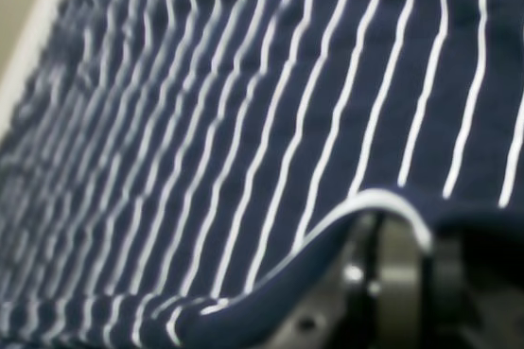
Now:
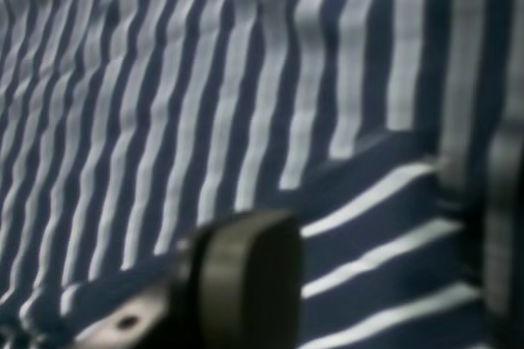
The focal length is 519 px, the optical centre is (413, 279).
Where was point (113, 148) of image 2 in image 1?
[285, 150]
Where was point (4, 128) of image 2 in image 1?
[168, 116]
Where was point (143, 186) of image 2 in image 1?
[317, 194]
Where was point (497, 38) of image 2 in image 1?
out of view
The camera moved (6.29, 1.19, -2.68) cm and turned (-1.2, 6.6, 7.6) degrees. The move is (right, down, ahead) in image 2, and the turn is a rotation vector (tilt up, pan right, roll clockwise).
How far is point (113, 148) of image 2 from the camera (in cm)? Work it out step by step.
Match in image 1: (285, 150)
Lens distortion: small
With the camera's turn undone = (285, 150) rotated by (1.2, -6.6, -7.6) degrees = (201, 156)
Disparity in x = 201 − 113 = 88 px
Pixels from centre = 201 − 413 = -212 px
Depth = (focal length × move right − pixels from centre × move ahead) ÷ disparity = (519 × 6.29 − (-212) × (-2.68)) ÷ 88 = (3264.51 − 568.16) ÷ 88 = 2696.35 ÷ 88 = 30.6 cm
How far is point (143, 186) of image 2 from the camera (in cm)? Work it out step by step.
Match in image 1: (317, 194)
Lens distortion: small
With the camera's turn undone = (317, 194) rotated by (1.2, -6.6, -7.6) degrees = (242, 198)
Disparity in x = 242 − 143 = 99 px
Pixels from centre = 242 − 413 = -171 px
Depth = (focal length × move right − pixels from centre × move ahead) ÷ disparity = (519 × 6.29 − (-171) × (-2.68)) ÷ 99 = (3264.51 − 458.28) ÷ 99 = 2806.23 ÷ 99 = 28.3 cm
